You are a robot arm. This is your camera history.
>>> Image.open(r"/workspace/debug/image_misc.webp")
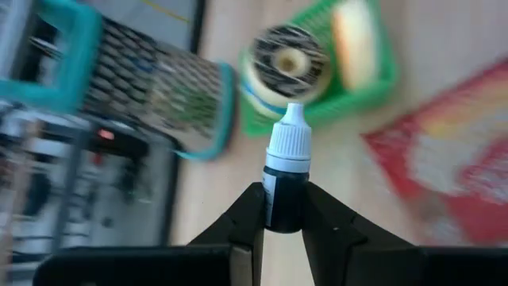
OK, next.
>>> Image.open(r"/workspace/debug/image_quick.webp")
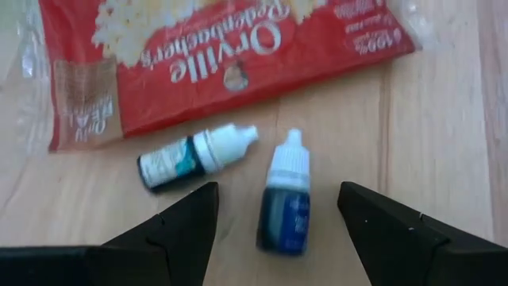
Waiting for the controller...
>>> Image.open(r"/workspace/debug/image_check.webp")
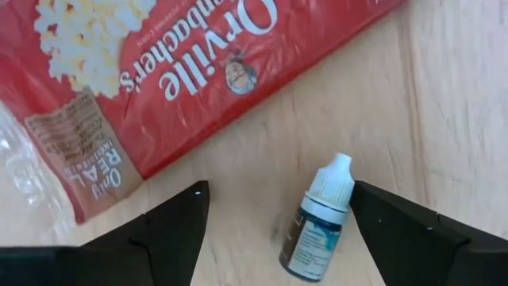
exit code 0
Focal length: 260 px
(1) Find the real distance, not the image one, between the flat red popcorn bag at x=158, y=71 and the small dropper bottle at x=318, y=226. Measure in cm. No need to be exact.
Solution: 8 cm
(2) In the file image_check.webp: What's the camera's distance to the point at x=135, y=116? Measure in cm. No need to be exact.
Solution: 8 cm
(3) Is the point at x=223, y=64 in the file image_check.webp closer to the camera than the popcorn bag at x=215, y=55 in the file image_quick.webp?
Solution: yes
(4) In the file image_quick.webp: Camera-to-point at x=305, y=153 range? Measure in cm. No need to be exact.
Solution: 10 cm
